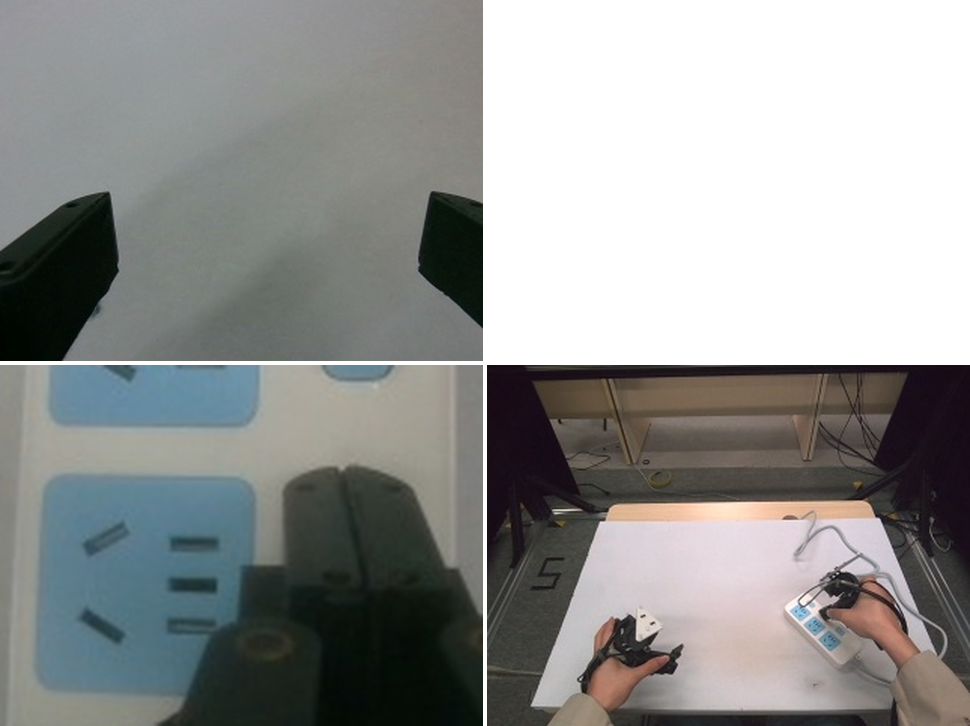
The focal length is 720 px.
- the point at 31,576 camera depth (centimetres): 11.7
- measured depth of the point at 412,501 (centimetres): 8.6
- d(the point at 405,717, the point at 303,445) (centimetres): 4.9
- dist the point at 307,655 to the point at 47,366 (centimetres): 7.3
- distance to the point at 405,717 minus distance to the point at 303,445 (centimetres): -3.4
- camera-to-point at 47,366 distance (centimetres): 11.7
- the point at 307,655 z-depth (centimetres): 7.0
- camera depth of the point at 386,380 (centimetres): 11.1
